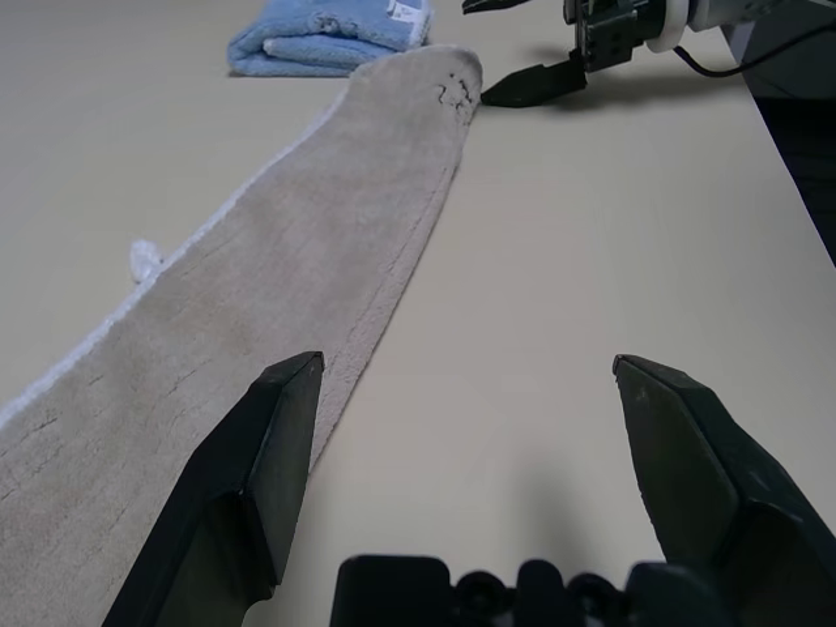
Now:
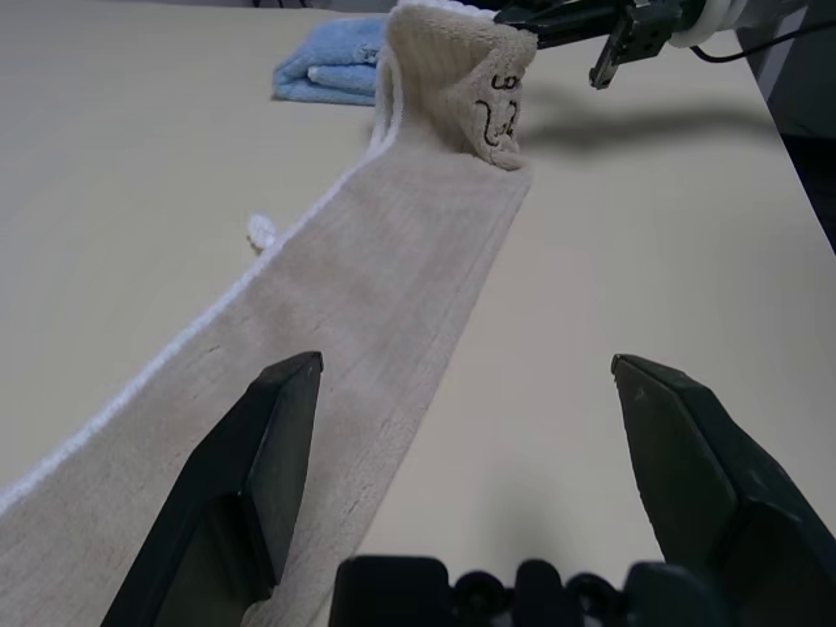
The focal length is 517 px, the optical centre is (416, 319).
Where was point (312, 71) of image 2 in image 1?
[268, 43]
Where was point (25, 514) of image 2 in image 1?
out of view
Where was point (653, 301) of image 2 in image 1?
[627, 257]
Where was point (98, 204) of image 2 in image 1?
[44, 191]
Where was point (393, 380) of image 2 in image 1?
[358, 352]
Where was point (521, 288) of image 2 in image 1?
[490, 251]
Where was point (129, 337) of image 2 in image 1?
[78, 325]
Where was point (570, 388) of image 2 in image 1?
[543, 350]
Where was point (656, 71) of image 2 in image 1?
hidden
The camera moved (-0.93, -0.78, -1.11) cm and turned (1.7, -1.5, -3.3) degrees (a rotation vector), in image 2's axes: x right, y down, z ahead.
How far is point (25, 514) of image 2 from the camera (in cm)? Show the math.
In image 1: out of view, so can't triangulate
Depth ≈ 18.5 cm
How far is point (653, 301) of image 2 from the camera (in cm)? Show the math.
In image 1: (627, 257)
Lens distortion: small
Without the rotation = (627, 257) rotated by (-1.7, 1.5, 3.3) degrees = (645, 285)
Disparity in y = 285 − 301 = -16 px
Pixels from centre = 285 − 319 = -34 px
Depth = (focal length × move down − pixels from centre × move ahead) ÷ disparity = (517 × (-0.78) − (-34) × (-1.11)) ÷ (-16) = (-403.26 − 37.74) ÷ (-16) = -441 ÷ (-16) = 27.6 cm
